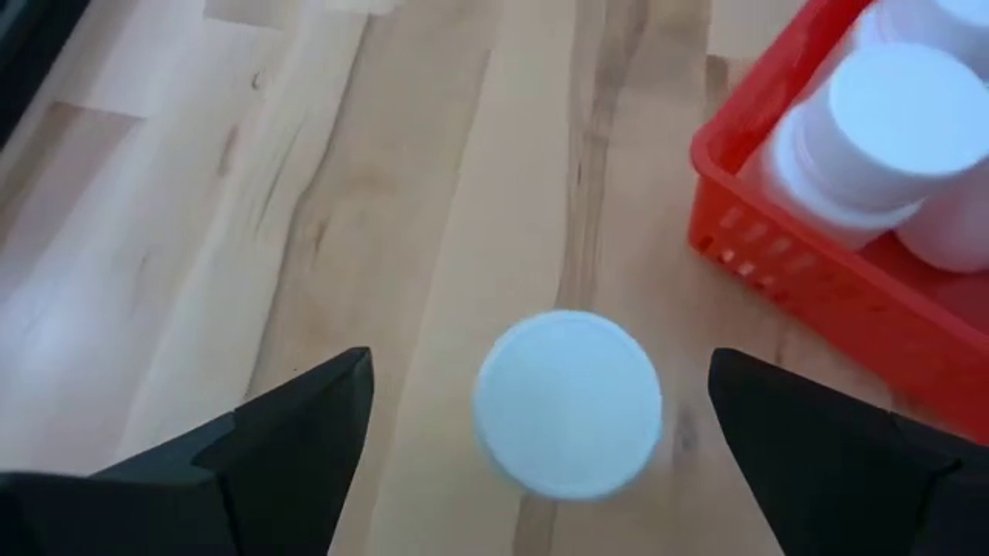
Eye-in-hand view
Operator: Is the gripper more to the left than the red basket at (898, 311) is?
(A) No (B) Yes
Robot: B
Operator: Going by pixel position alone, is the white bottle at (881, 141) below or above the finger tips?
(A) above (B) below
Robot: A
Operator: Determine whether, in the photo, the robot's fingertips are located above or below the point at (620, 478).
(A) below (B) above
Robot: B
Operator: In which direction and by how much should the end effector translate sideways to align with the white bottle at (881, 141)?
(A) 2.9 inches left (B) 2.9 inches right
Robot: B
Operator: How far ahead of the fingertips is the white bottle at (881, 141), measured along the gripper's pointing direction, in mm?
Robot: 15 millimetres
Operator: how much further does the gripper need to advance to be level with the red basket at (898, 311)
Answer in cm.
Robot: 1.2 centimetres
